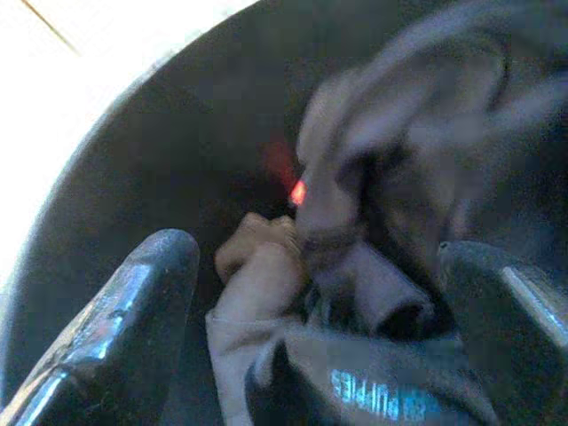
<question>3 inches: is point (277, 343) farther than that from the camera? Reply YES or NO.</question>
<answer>YES</answer>
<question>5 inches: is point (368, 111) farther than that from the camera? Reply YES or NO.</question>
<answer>YES</answer>
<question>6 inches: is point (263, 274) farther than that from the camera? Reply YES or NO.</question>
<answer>YES</answer>
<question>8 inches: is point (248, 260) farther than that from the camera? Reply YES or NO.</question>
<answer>YES</answer>
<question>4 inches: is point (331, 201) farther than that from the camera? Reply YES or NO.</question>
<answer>YES</answer>
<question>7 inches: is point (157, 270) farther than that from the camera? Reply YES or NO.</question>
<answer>NO</answer>
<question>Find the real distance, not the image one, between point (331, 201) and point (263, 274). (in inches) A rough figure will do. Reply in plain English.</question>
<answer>Close to 4 inches.</answer>
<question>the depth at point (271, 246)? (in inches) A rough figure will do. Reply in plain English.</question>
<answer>Depth: 11 inches.</answer>
